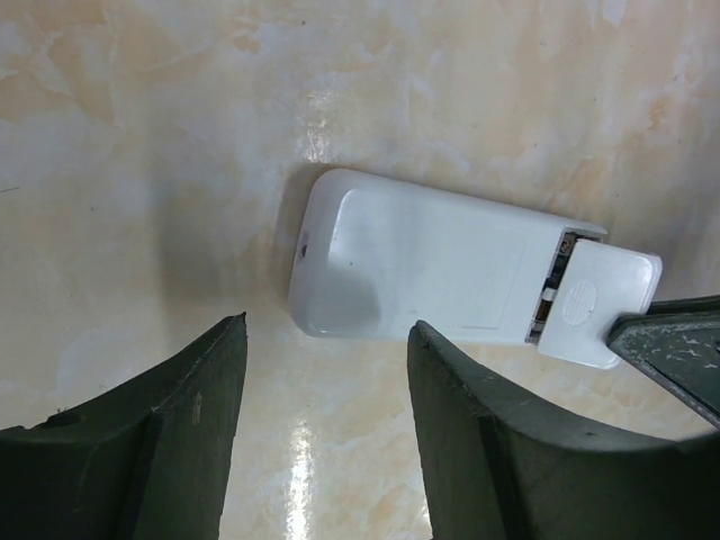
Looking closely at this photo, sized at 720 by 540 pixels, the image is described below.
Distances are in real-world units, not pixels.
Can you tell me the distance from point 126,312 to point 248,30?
0.291ft

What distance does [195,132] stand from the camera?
13.4 cm

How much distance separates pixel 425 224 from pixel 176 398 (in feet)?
0.328

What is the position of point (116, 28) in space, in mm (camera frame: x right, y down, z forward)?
(-62, -61, 118)

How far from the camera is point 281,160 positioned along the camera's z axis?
149mm

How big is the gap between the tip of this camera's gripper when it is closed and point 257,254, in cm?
3.3

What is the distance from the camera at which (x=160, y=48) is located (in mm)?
124

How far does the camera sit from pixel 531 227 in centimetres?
18.2

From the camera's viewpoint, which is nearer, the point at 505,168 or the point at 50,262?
the point at 50,262

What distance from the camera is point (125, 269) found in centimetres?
13.7

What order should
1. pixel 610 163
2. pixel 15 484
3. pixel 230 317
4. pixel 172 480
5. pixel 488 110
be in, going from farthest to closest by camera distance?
pixel 610 163 > pixel 488 110 > pixel 230 317 > pixel 172 480 > pixel 15 484

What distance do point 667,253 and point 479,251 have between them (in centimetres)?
14.1

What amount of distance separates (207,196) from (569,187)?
15.0cm

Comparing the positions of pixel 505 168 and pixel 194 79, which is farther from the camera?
pixel 505 168

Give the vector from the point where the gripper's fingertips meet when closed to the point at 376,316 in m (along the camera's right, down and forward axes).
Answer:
(0.017, -0.004, 0.014)

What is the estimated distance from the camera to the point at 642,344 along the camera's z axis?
0.193 metres

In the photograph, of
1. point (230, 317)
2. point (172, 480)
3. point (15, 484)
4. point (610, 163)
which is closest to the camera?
point (15, 484)

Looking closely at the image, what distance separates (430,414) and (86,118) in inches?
4.48

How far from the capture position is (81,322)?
136mm

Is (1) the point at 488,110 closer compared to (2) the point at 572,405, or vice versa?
(1) the point at 488,110

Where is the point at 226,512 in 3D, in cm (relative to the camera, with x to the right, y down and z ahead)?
(-5.1, 9.3, 18.1)

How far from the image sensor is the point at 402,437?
0.693ft

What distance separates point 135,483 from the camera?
0.061m

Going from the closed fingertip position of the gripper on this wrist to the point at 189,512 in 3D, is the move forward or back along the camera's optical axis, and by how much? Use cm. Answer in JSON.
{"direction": "back", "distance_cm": 6.1}

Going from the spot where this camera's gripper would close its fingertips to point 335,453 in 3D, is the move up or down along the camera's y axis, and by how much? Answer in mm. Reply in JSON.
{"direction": "down", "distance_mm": 55}

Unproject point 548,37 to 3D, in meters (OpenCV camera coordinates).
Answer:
(0.068, -0.085, 0.181)
